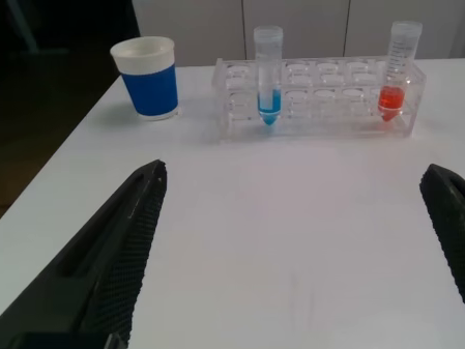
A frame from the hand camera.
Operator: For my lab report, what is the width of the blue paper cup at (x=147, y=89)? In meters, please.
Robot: 0.064 m
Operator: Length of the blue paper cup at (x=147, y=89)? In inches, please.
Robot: 4.3 in
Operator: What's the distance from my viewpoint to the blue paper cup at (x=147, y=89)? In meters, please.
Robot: 0.426 m
